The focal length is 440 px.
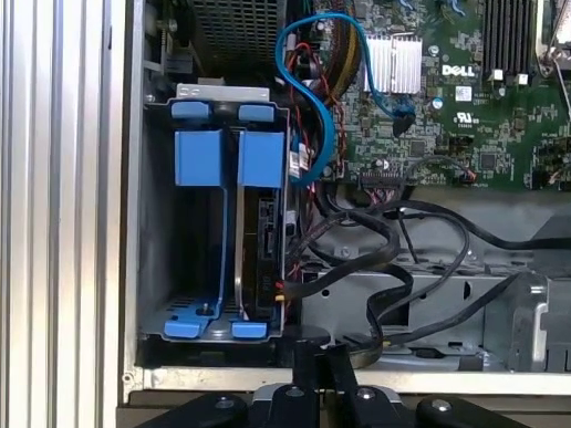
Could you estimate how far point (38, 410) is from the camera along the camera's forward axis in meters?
0.346

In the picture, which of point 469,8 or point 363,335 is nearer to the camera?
point 363,335

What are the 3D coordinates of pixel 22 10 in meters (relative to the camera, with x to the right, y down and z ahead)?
(-0.211, -0.164, 0.354)

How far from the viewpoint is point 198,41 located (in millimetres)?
265

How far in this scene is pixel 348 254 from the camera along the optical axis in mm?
358

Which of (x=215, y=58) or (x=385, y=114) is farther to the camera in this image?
(x=385, y=114)

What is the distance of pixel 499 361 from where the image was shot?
0.245 meters

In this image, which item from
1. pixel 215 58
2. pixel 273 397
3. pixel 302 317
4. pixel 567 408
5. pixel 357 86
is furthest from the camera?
pixel 357 86

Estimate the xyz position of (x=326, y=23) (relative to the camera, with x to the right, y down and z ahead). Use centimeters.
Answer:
(3.2, -14.7, 34.3)

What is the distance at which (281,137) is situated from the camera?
211mm

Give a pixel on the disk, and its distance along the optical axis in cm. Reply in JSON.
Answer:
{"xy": [263, 237], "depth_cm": 21.5}

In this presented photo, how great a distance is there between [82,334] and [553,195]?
1.341 ft

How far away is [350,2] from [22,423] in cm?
40.1

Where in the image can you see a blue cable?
(281,53)

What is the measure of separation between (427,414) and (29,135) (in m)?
0.368

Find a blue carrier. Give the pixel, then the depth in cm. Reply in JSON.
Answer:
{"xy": [261, 158], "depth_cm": 21.0}

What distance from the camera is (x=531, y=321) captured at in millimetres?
216

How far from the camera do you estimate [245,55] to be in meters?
0.306

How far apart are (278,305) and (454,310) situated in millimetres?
125

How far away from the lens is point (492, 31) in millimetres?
350

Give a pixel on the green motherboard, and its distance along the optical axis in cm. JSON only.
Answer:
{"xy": [460, 103], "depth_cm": 35.5}
